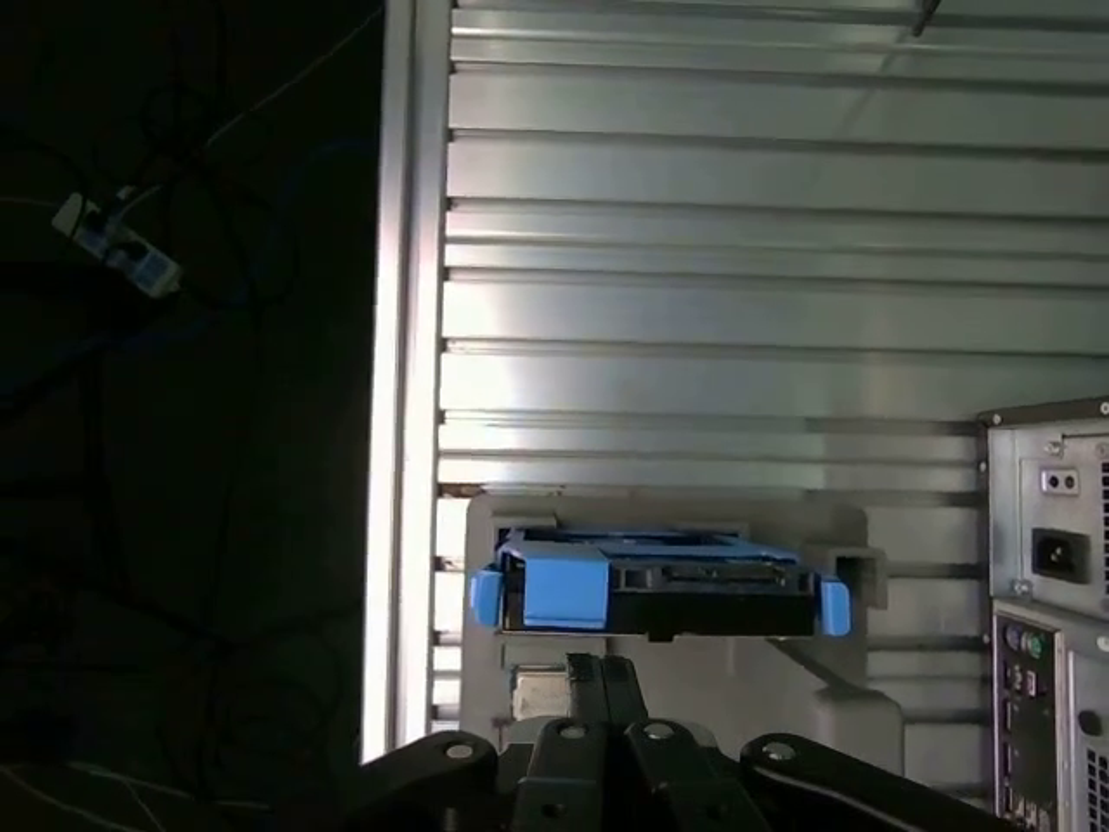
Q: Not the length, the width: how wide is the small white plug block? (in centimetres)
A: 7.2
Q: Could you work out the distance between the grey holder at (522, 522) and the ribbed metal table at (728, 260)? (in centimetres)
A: 18.6
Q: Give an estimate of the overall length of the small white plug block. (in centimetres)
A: 24.3
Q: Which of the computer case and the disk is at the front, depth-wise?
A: disk
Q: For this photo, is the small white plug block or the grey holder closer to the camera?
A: grey holder
